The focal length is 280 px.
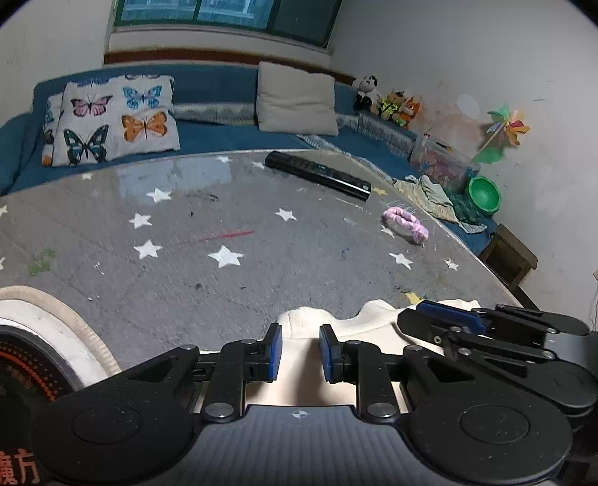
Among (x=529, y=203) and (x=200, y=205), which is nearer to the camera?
(x=200, y=205)

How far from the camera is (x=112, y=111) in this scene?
86.9 centimetres

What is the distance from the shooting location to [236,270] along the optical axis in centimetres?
23.2

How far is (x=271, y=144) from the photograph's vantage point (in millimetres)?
1388

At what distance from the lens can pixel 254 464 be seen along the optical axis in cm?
4.3

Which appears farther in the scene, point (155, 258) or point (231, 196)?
point (231, 196)

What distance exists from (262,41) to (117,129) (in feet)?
5.28

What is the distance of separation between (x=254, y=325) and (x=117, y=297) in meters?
0.11

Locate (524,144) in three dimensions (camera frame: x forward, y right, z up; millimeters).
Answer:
(1154, 1336, 713)

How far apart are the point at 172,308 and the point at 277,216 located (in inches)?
6.35

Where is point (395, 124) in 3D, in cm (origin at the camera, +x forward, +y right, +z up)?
(179.5, 69.0, 102.0)

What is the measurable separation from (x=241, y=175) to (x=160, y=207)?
0.417 feet

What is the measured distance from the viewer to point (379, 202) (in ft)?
1.32

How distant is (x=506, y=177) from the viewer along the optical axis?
132.8cm

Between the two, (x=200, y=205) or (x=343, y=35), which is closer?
(x=200, y=205)

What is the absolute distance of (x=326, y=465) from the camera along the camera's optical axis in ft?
0.14

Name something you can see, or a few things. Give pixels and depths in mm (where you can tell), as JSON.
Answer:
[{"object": "pink scrunchie", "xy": [406, 221]}, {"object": "black remote-like bar", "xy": [318, 176], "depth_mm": 389}, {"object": "blue sofa", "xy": [209, 135], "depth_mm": 1291}, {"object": "star-patterned table", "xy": [262, 243], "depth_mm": 266}, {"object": "cream-white garment", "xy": [348, 322], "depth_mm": 201}, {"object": "round appliance", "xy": [30, 359]}]

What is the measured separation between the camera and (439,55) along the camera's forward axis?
1.40m
